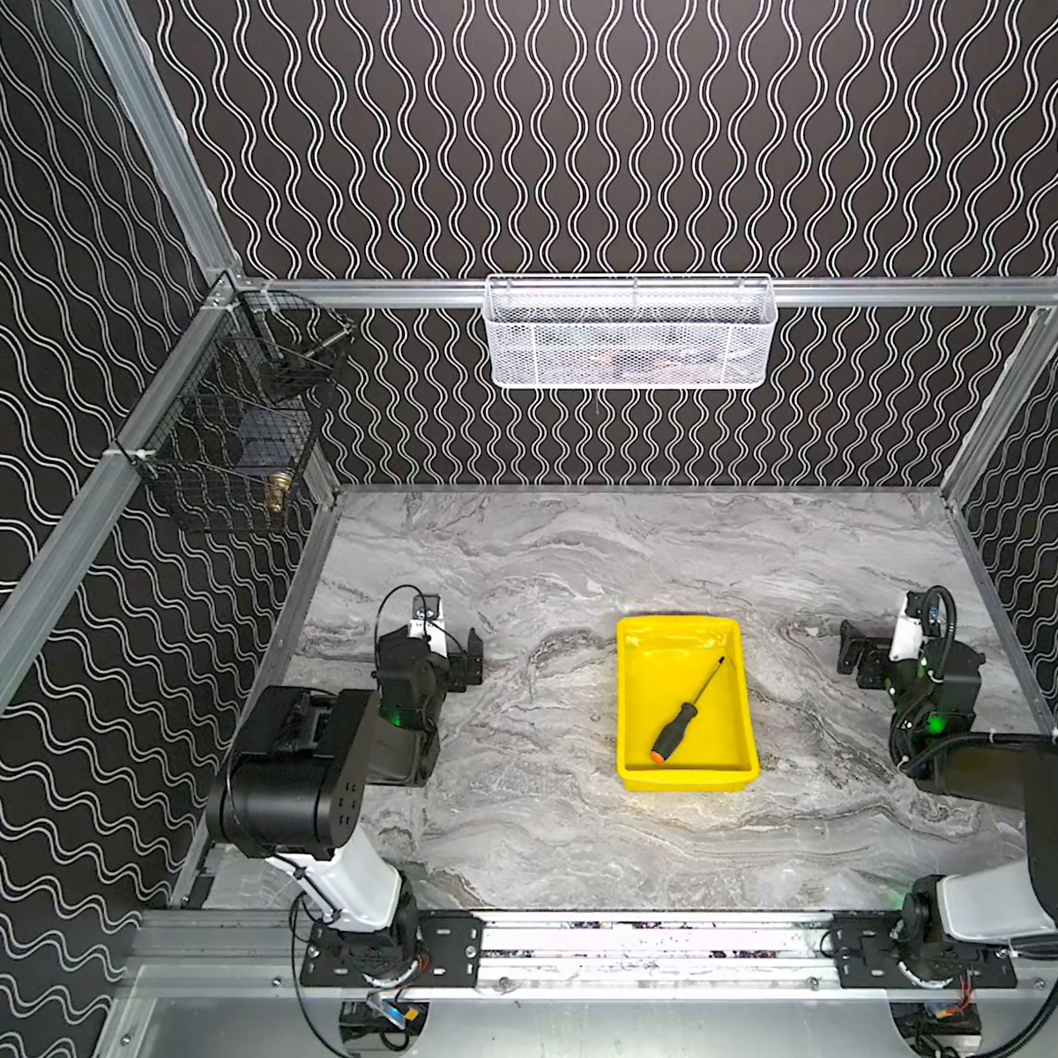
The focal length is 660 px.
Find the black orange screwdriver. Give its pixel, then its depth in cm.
(669, 739), 89.7 cm
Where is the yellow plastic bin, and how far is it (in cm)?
(684, 715), 93.1 cm
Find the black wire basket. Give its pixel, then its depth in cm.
(231, 448), 95.3 cm
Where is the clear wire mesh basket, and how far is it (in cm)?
(584, 324), 60.9 cm
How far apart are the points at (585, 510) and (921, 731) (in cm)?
67.0
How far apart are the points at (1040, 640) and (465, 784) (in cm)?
90.4
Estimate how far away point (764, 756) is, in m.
0.911
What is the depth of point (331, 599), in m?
1.077
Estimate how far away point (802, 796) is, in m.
0.880
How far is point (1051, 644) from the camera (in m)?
0.991
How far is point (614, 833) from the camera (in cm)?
84.8
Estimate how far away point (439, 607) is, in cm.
85.4
